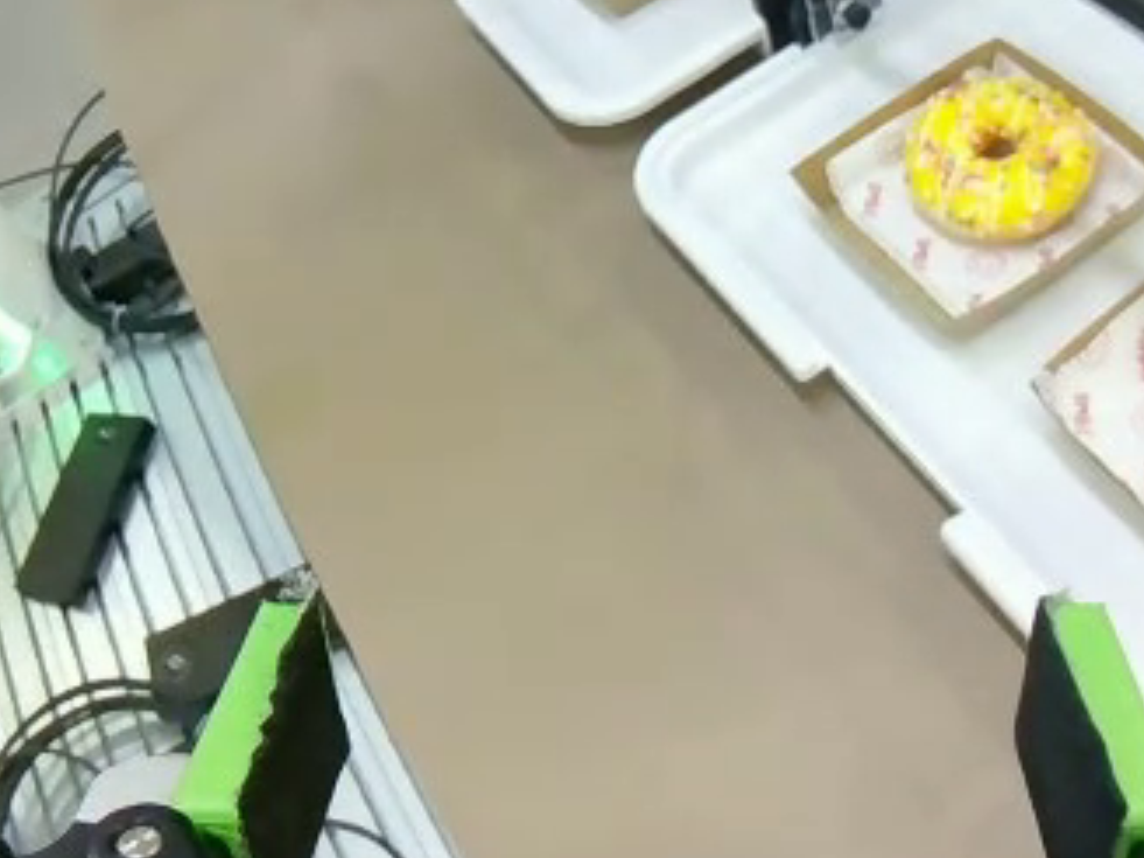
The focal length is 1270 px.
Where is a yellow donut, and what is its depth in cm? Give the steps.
Position in the image: (998, 148)
Endpoints: (907, 159), (1093, 159)
Size in pixels = 1093 - 907 = 186 px
Physical size ≈ 9.2 cm
Depth = focal length × physical size / size in pixels = 1270 × 9.2 / 186 = 62.8 cm
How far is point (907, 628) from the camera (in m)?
0.504
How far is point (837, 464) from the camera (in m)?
0.560
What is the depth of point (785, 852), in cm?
46.0
